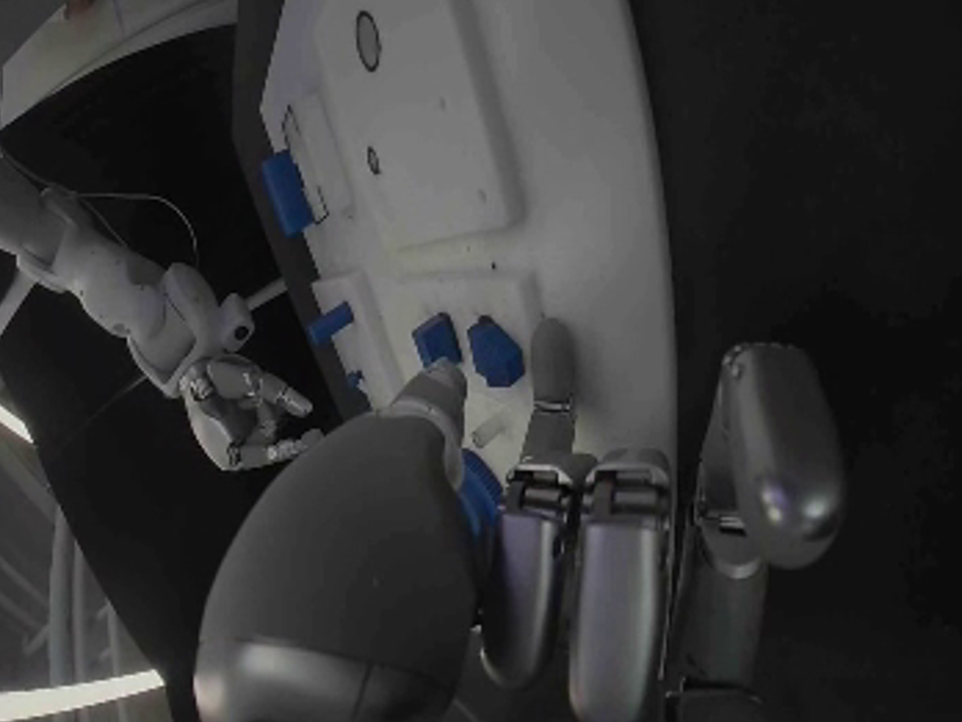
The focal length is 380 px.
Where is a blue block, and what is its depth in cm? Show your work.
Position in the image: (283, 181)
Opposite edges: (274, 157), (301, 233)
Span in pixels = √((301 − 274)² + (233 − 157)²) = 81 px
Real span ≈ 6.0 cm
Distance = focal length × real span ÷ span in pixels = 380 × 6.0 ÷ 81 = 28.1 cm
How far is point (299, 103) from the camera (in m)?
0.20
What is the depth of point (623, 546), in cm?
6.6
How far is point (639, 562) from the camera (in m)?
0.07
